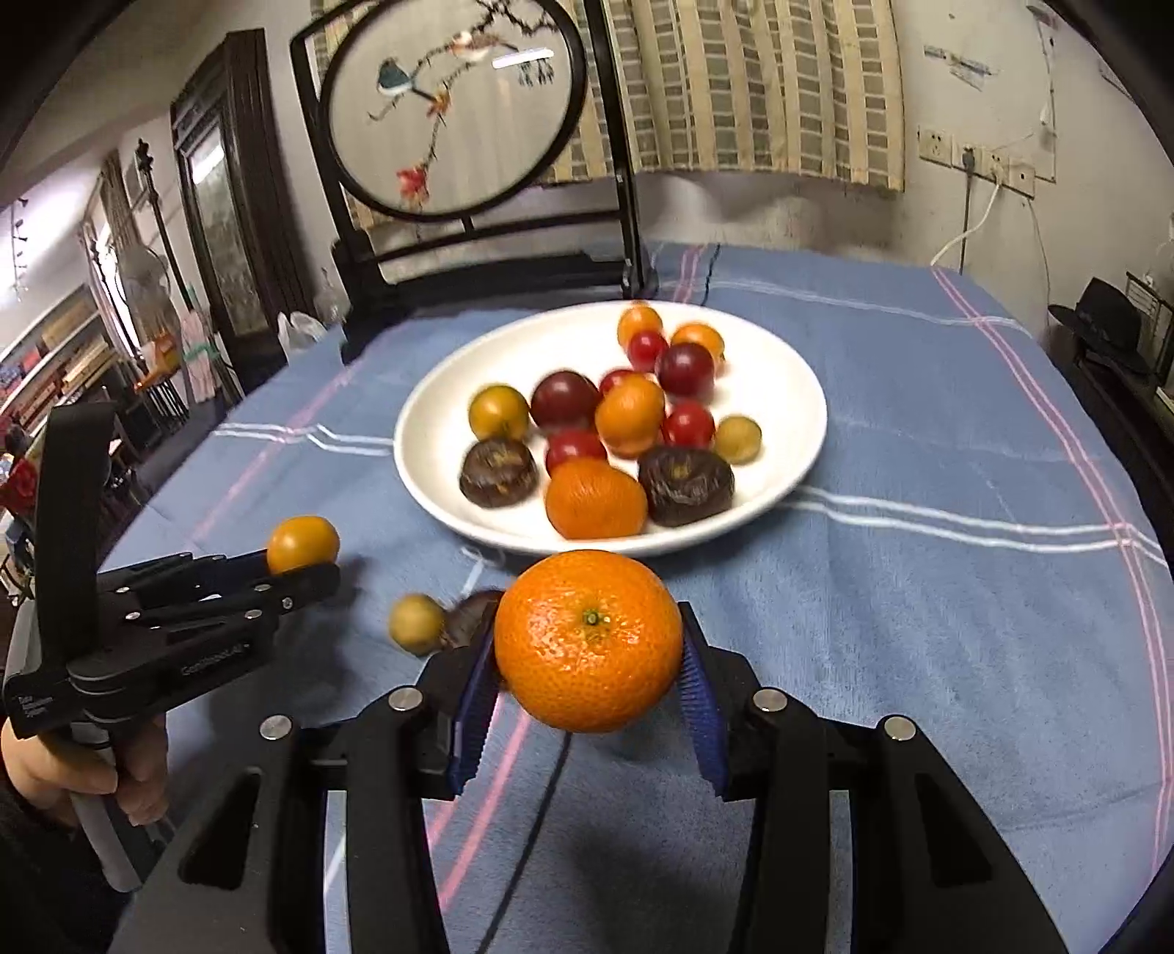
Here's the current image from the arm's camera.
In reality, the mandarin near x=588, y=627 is 4.3 centimeters wide.
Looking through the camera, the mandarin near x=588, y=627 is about 9.1 centimeters away.
